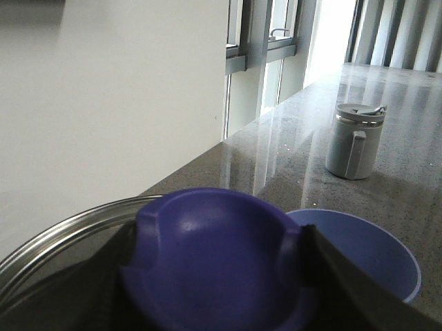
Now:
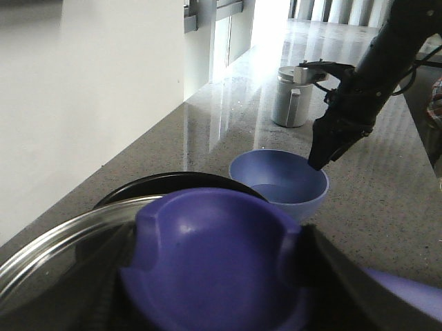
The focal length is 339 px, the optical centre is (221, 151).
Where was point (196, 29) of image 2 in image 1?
[245, 69]
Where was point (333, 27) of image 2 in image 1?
[395, 72]
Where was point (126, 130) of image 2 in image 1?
[142, 171]
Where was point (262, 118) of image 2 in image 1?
[314, 166]
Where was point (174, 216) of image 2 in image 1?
moved
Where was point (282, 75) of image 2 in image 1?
[342, 113]
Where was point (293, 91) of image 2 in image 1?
[356, 133]
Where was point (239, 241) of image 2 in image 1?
moved
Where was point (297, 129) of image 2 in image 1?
[360, 183]
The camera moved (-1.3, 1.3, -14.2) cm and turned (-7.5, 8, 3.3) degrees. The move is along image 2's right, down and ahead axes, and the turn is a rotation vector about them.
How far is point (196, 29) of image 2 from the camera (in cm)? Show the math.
In image 1: (245, 69)
Lens distortion: small
Without the rotation = (245, 69) rotated by (7.5, -8, -3.3) degrees = (191, 20)
Disparity in y = 20 − 29 = -9 px, too small to triangulate
Estimated depth ≈ 164.9 cm
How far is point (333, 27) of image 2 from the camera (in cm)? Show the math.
In image 1: (395, 72)
Lens distortion: small
Without the rotation = (395, 72) rotated by (7.5, -8, -3.3) degrees = (339, 21)
Disparity in x = 339 − 333 = 6 px, too small to triangulate
Estimated depth ≈ 213.3 cm
